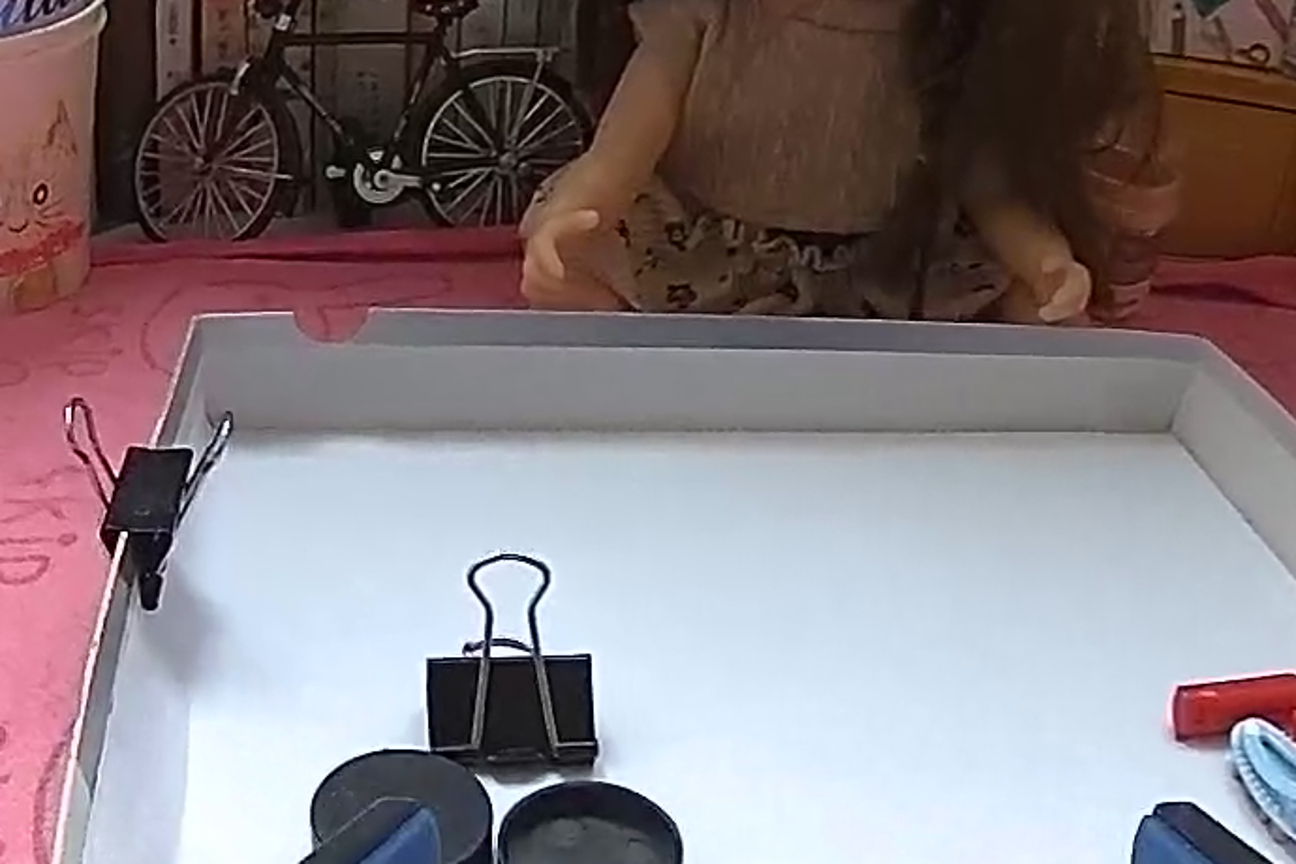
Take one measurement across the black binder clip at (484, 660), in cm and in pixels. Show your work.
True span ≈ 3.3 cm
Endpoints: (427, 662), (591, 657)
Span in the image = √((591 - 427)² + (662 - 657)²) = 164 px
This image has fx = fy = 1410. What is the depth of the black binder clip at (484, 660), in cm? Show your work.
Distance = focal length × true span / span in the image = 1410 × 3.3 / 164 = 28.4 cm
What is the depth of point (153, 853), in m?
0.223
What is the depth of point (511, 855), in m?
0.246
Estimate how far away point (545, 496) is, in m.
0.358
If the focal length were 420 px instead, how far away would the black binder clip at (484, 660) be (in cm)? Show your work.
Distance = focal length × true span / span in the image = 420 × 3.3 / 164 = 8.5 cm
